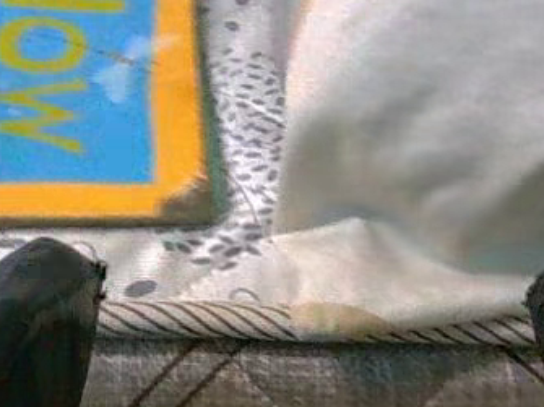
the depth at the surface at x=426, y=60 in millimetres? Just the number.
149

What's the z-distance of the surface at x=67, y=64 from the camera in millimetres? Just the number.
227

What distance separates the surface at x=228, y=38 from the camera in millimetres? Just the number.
255

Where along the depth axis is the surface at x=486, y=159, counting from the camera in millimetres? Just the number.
152

